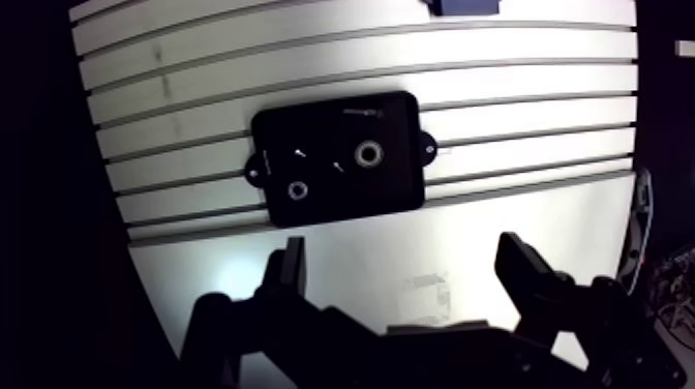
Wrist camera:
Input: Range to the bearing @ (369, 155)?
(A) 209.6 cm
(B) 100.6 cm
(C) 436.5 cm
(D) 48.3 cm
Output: D
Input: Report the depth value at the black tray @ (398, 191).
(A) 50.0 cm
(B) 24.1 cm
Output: A
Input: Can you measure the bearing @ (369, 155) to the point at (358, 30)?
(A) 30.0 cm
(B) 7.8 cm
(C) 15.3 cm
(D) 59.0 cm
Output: C
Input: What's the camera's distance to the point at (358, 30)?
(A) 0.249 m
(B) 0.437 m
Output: B
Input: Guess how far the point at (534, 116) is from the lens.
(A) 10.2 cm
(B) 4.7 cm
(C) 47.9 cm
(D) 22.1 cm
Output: C
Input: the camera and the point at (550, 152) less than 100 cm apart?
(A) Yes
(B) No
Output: A
